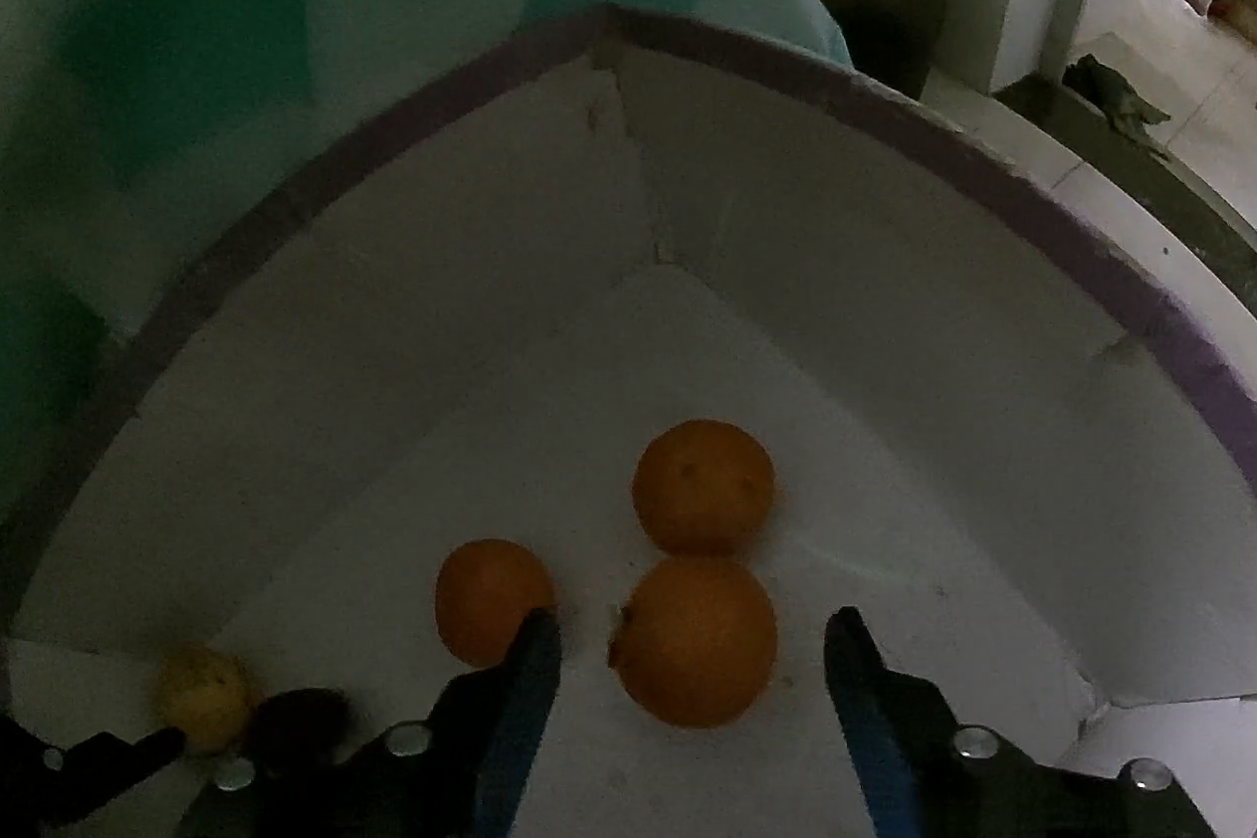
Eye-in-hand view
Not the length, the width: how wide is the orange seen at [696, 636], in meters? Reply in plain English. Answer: I'd say 0.043 metres.
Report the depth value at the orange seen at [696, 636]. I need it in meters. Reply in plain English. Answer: About 0.150 metres.
